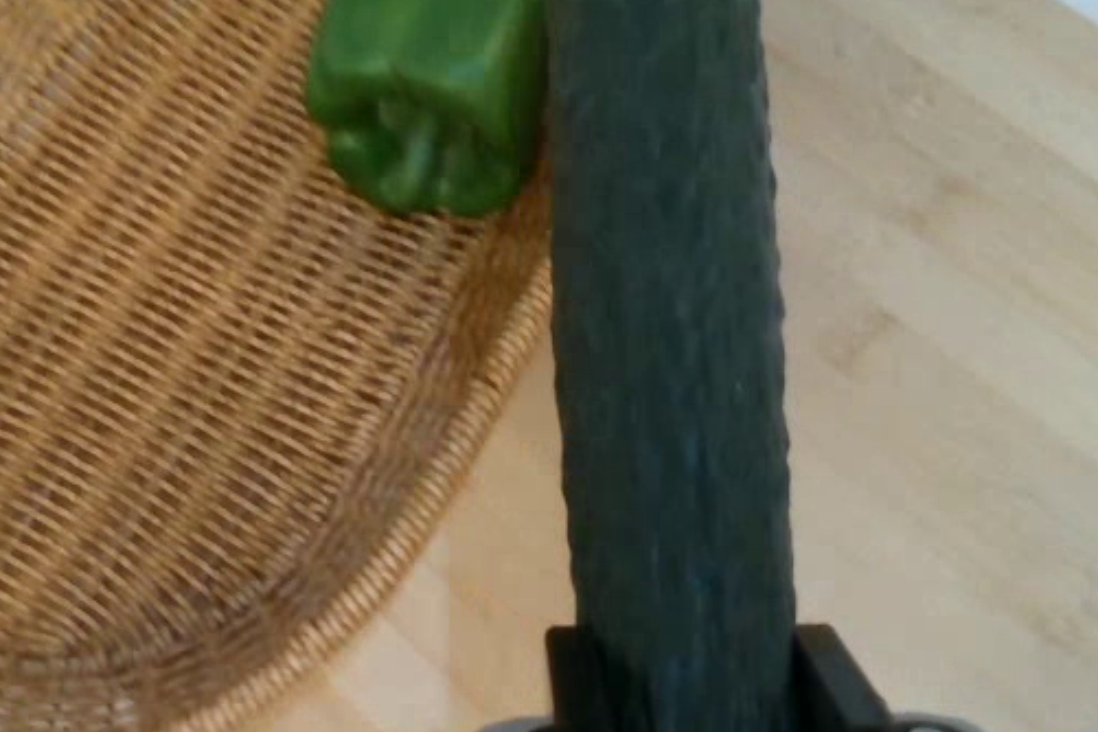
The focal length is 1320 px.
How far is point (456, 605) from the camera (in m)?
0.381
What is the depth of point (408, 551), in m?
0.310
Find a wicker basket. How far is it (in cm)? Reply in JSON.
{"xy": [141, 478], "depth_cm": 40.2}
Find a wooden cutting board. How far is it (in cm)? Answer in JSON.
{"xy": [934, 389], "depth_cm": 38.4}
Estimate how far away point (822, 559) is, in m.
0.372
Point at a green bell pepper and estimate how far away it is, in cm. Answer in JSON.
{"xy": [430, 73], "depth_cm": 35.8}
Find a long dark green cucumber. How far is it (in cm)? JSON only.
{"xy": [667, 367], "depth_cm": 16.6}
